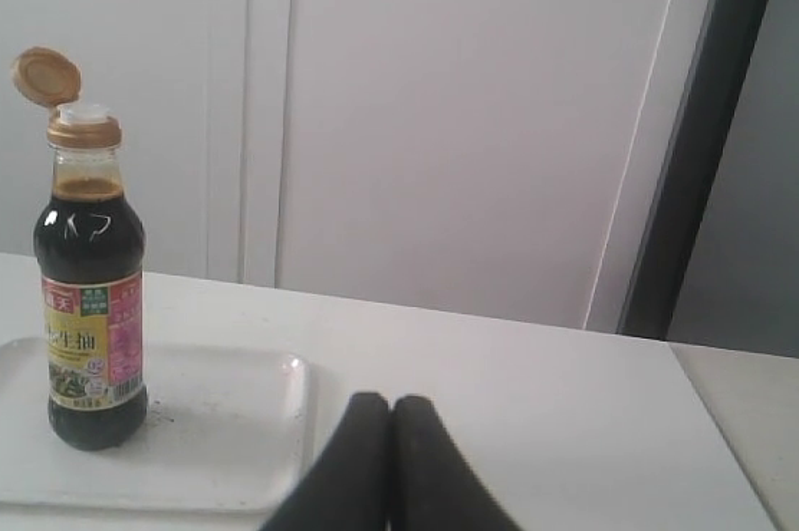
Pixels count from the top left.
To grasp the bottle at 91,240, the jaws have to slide left.
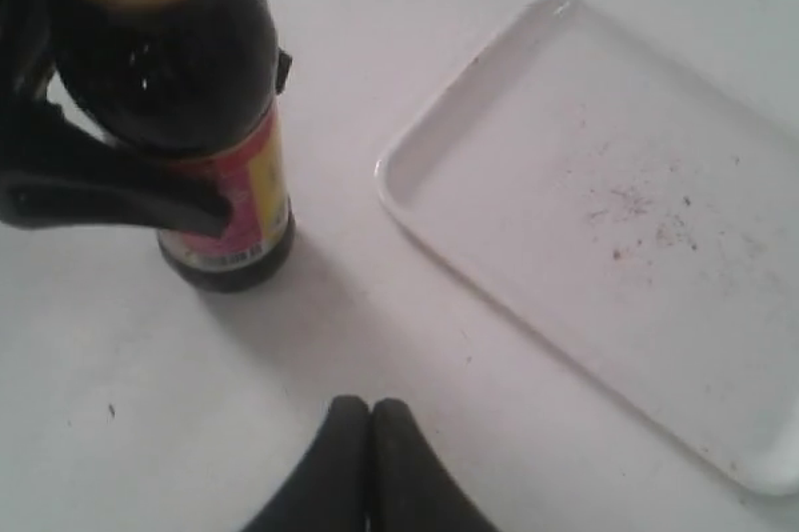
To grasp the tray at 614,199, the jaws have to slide right.
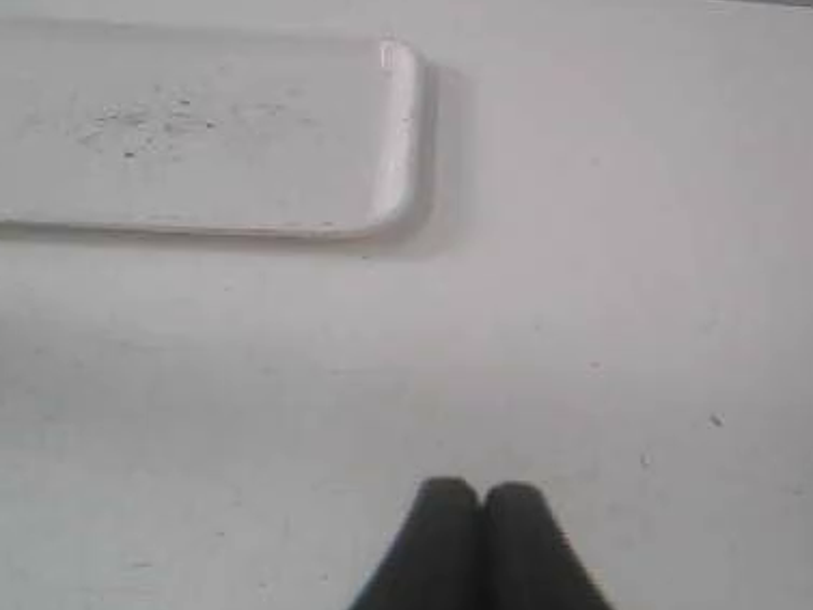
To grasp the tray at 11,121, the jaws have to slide left.
